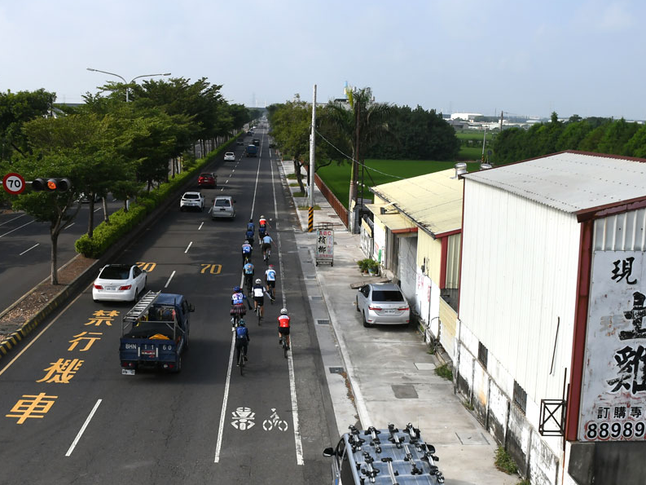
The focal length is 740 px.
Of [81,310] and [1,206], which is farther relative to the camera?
[1,206]

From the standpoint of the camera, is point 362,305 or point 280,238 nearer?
point 362,305

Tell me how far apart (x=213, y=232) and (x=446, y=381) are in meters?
30.2

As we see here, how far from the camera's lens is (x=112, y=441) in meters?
16.4

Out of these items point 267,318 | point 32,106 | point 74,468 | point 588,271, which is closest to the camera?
point 588,271

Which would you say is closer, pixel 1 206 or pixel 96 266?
pixel 96 266

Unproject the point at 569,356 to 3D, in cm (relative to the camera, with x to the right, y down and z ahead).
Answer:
(421, 197, 1290)

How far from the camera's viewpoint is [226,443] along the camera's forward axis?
16583mm

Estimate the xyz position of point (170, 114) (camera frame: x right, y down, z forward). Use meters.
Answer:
(-13.93, -11.66, 67.34)

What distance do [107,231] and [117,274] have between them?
36.5 ft

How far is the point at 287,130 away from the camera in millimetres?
69882

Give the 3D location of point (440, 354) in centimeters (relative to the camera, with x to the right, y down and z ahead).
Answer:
(364, 349, 2318)

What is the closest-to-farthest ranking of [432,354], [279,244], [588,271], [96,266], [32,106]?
1. [588,271]
2. [432,354]
3. [96,266]
4. [279,244]
5. [32,106]

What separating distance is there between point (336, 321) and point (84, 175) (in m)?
13.0

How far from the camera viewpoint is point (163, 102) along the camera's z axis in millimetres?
69032

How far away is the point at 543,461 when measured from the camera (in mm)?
13964

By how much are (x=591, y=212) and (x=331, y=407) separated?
369 inches

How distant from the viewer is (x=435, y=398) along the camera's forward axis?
1978 cm

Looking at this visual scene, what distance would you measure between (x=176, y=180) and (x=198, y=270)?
35756 mm

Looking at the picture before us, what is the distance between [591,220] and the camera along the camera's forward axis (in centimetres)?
1241

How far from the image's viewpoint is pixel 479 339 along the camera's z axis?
18.8 meters

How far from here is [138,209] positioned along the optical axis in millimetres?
49107

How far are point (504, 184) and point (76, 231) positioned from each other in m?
37.4
